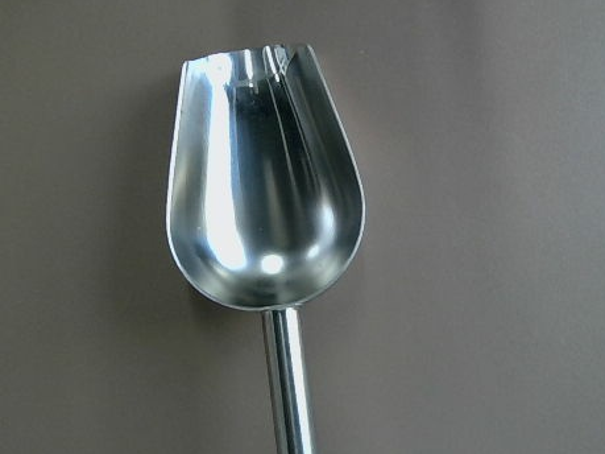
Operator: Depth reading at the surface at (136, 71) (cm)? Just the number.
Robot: 34.6
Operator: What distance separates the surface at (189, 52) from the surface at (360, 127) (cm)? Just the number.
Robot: 10.5
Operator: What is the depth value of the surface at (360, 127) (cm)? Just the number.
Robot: 33.5
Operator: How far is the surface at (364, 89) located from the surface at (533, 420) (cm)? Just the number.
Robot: 19.9
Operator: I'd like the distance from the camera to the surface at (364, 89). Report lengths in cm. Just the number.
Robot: 33.5
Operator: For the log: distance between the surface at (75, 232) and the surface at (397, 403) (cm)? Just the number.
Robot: 19.9
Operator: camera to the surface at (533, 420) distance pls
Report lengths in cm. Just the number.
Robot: 31.8
